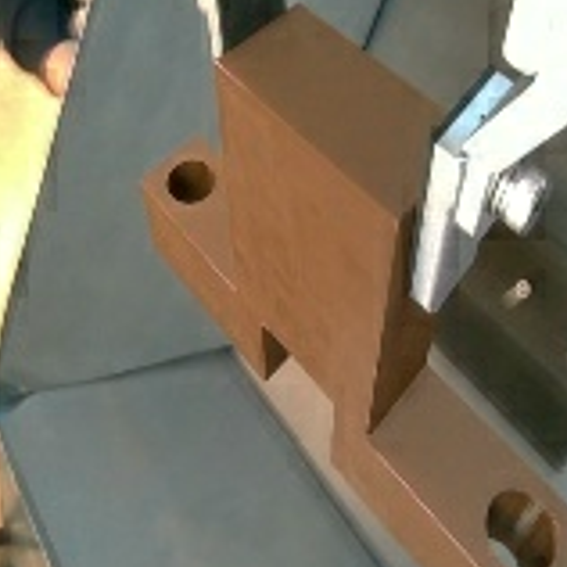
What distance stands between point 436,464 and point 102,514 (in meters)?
0.400

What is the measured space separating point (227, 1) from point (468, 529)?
0.392ft

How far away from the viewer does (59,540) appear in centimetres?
47.9

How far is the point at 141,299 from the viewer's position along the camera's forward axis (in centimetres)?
53.2

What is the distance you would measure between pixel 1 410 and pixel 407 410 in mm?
491

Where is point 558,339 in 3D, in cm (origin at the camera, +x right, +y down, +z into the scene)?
(18.1, 2.8, 36.1)

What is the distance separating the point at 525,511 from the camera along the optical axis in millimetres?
158

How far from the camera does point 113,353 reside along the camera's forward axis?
54.6 centimetres

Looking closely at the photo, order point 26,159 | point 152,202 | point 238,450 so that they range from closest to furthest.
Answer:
point 152,202
point 238,450
point 26,159

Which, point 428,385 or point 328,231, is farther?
point 428,385

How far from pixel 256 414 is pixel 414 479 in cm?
36.9

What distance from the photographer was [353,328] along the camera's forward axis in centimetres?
14.2

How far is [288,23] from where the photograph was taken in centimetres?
14.6

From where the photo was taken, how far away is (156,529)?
1.561 feet

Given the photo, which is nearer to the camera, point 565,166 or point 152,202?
point 152,202

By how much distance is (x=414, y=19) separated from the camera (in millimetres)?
440

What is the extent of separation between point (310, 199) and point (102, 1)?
35.6 centimetres

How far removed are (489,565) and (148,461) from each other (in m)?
0.407

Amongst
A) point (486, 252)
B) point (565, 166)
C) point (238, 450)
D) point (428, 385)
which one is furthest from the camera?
point (238, 450)

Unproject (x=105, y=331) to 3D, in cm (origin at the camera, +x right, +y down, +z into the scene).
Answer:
(-16.7, 3.5, 53.5)

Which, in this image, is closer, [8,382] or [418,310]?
[418,310]

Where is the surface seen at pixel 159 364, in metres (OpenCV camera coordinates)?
(-0.121, 0.060, 0.555)

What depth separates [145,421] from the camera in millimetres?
526
